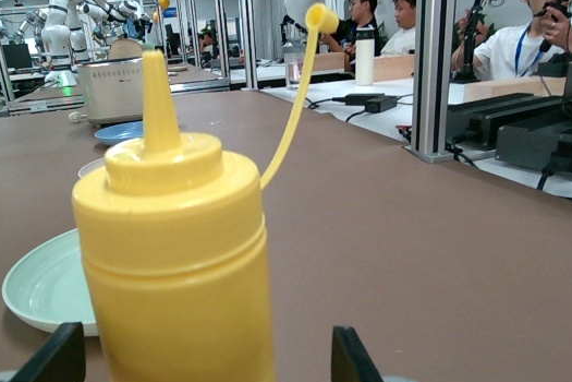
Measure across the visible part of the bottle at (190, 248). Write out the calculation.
Actual span ≈ 5.7 cm
Edges: (82, 261), (266, 240)
Apparent span = √((266 − 82)² + (261 − 240)²) = 185 px
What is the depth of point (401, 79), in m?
1.75
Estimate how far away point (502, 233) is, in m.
0.42
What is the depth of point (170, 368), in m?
0.13
